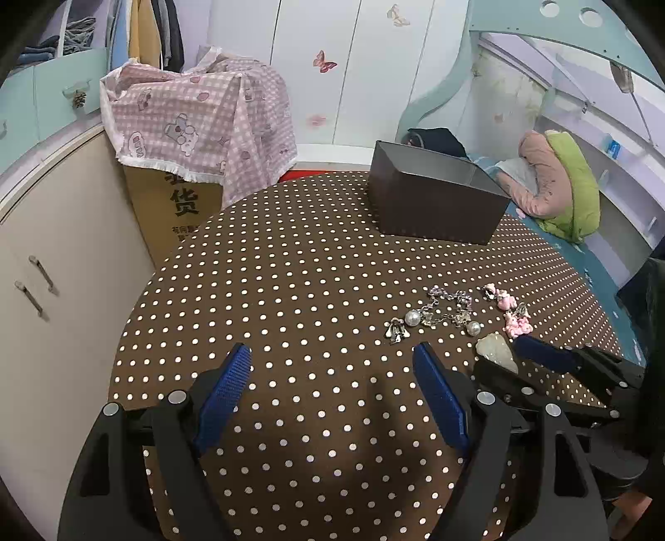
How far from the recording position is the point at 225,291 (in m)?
0.179

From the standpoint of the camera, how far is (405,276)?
0.704 feet

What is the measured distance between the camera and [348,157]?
1.233 metres

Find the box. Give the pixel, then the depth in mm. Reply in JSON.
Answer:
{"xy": [437, 204], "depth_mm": 227}

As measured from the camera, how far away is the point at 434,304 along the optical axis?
19.5 cm

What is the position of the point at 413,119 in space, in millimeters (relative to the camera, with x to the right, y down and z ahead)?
(480, -958, 1281)

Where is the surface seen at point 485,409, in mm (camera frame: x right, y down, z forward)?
(47, 40, 62)

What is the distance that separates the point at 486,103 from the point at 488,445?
195.8 centimetres

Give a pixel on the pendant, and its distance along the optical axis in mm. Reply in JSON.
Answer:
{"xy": [496, 352], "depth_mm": 162}

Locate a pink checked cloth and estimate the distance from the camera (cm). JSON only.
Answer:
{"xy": [195, 121], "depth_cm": 51.6}

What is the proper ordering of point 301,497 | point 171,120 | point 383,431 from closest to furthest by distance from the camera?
point 301,497 → point 383,431 → point 171,120

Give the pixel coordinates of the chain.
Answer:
[444, 312]

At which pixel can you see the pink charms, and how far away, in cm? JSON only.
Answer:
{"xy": [513, 312], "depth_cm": 19.8}

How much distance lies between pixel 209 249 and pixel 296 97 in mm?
1331

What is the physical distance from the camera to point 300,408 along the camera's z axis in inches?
5.16

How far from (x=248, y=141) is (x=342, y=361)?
64.2 cm

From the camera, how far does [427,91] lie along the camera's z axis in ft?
3.819

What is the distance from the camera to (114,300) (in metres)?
0.629

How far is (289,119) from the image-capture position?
3.551ft

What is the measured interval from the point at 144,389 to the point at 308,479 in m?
0.111

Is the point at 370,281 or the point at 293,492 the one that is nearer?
the point at 293,492

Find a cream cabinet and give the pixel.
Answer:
[45, 258]

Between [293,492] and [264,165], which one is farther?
[264,165]
